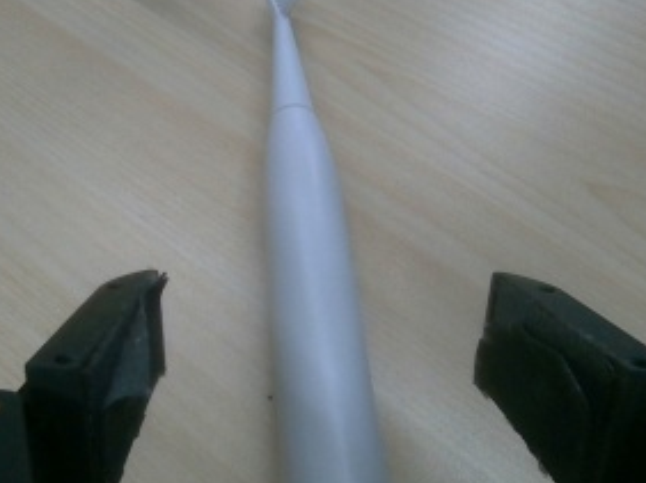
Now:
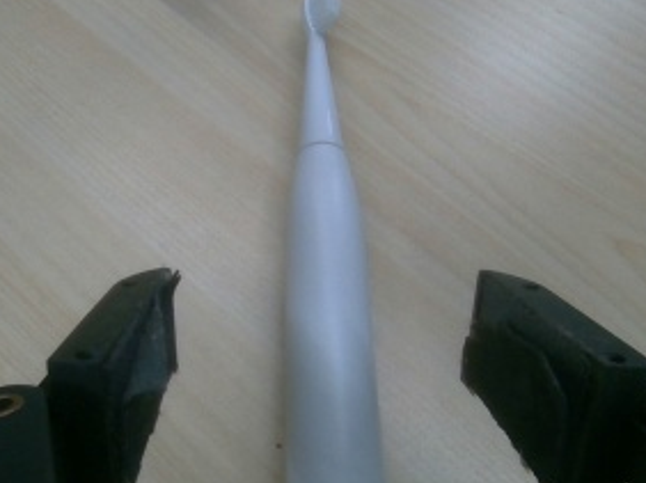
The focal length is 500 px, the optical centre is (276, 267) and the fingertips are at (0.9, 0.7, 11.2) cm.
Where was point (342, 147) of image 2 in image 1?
[312, 109]
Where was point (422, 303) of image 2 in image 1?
[405, 253]
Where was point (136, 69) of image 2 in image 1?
[110, 60]
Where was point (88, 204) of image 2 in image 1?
[68, 184]
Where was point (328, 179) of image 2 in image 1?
[300, 141]
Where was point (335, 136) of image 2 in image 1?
[304, 99]
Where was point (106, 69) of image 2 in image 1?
[81, 62]
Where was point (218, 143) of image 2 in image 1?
[193, 120]
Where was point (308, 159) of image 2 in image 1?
[278, 123]
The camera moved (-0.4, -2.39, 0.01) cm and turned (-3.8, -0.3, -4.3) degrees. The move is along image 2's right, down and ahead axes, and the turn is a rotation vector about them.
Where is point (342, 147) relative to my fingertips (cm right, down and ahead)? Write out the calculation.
Same point in image 1: (312, 109)
Lens distortion: small
With the camera's turn undone = (312, 109) rotated by (3.8, 0.3, 4.3) degrees = (329, 75)
Shift in y = 75 − 147 = -72 px
Pixels from centre = 75 − 267 = -192 px
Depth = (focal length × move down − pixels from centre × move ahead) / shift = (500 × (-2.39) − (-192) × 0.01) / (-72) = (-1195 − (-1.92)) / (-72) = -1193.08 / (-72) = 16.6 cm
Right of the camera = (x − centre x) × depth / focal length = (342 − 276) × 16.6 / 500 = 2.2 cm
Down from the camera = (y − centre y) × depth / focal length = (147 − 267) × 16.6 / 500 = -4.0 cm
Offset = (right, down, depth) − fingertips = (2.2, -4.0, 16.6) − (0.9, 0.7, 11.2) = (1.3, -4.7, 5.4) cm
If I closed now, would that point be between the fingertips? no
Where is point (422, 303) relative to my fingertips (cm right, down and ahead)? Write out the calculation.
Same point in image 1: (405, 253)
Lens distortion: small
With the camera's turn undone = (405, 253) rotated by (3.8, 0.3, 4.3) degrees = (410, 230)
Shift in y = 230 − 303 = -73 px
Pixels from centre = 230 − 267 = -37 px
Depth = (focal length × move down − pixels from centre × move ahead) / shift = (500 × (-2.39) − (-37) × 0.01) / (-73) = (-1195 − (-0.37)) / (-73) = -1194.63 / (-73) = 16.4 cm
Right of the camera = (x − centre x) × depth / focal length = (422 − 276) × 16.4 / 500 = 4.8 cm
Down from the camera = (y − centre y) × depth / focal length = (303 − 267) × 16.4 / 500 = 1.2 cm
Offset = (right, down, depth) − fingertips = (4.8, 1.2, 16.4) − (0.9, 0.7, 11.2) = (3.9, 0.5, 5.2) cm
If I closed now, would that point be between the fingertips? no
